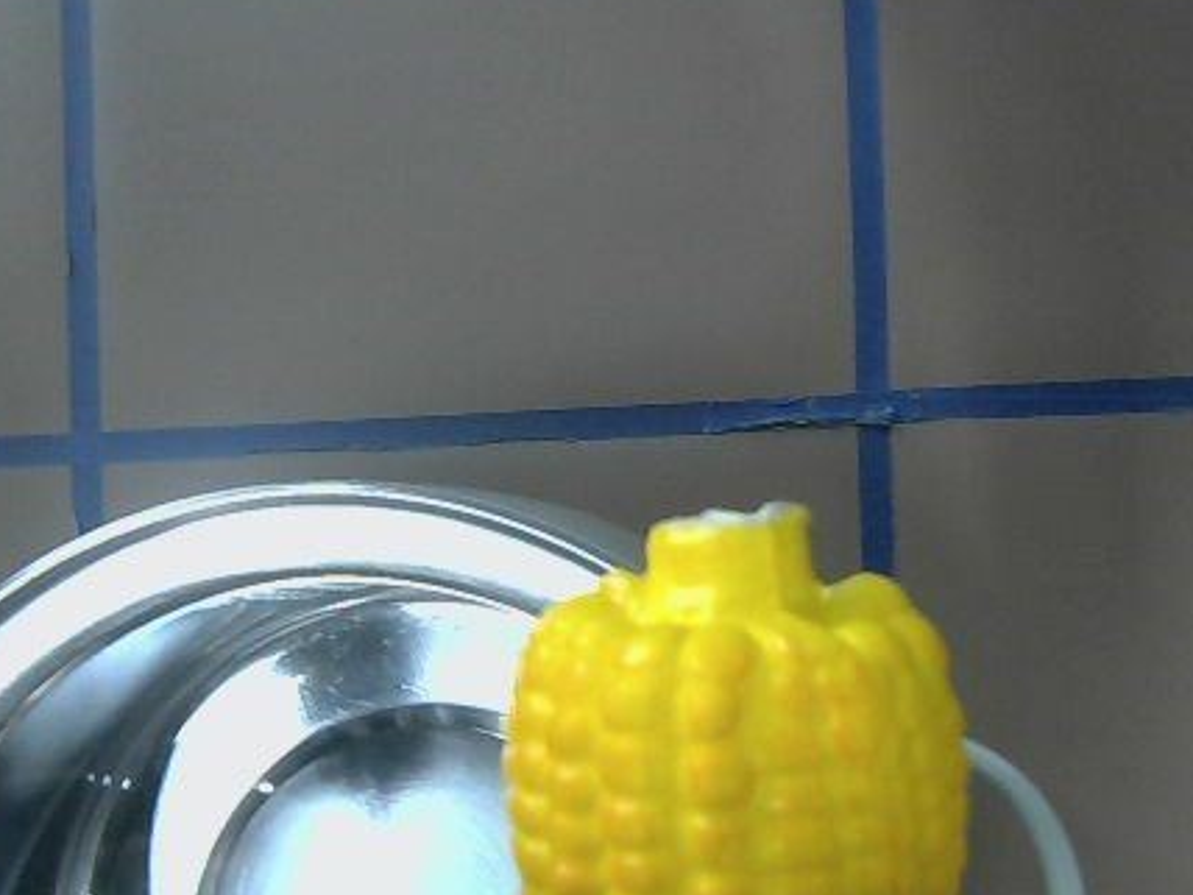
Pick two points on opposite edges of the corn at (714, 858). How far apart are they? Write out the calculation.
True span: about 4.6 cm
Edge pixels: (517, 858), (963, 858)
Span in the image = 963 - 517 = 446 px
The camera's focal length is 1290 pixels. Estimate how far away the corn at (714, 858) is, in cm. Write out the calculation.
Distance from the camera = focal length * true span / span in the image = 1290 * 4.6 / 446 = 13.3 cm
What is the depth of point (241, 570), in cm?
26.9
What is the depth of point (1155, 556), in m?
0.37
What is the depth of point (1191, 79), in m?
0.38
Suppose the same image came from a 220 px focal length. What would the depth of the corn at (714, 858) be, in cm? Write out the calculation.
Distance from the camera = focal length * true span / span in the image = 220 * 4.6 / 446 = 2.3 cm
